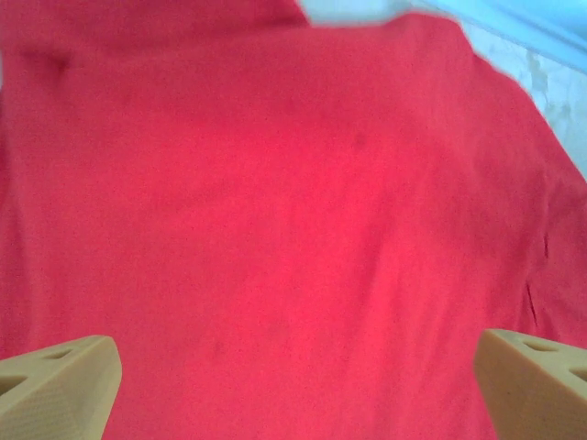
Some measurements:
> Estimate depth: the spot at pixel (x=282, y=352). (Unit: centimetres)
Approx. 24.0cm.
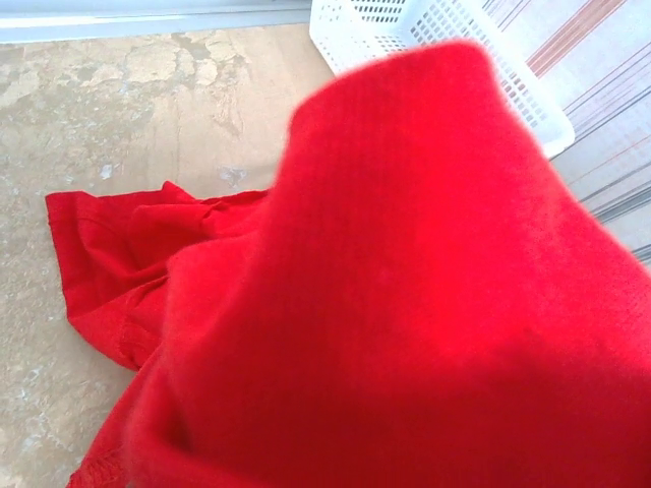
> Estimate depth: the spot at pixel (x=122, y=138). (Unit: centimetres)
Approx. 36.7cm.
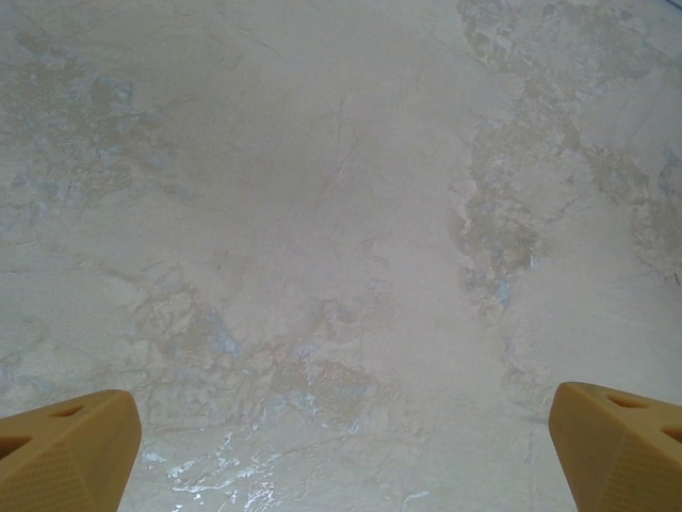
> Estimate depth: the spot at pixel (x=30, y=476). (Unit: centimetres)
Approx. 6.4cm.
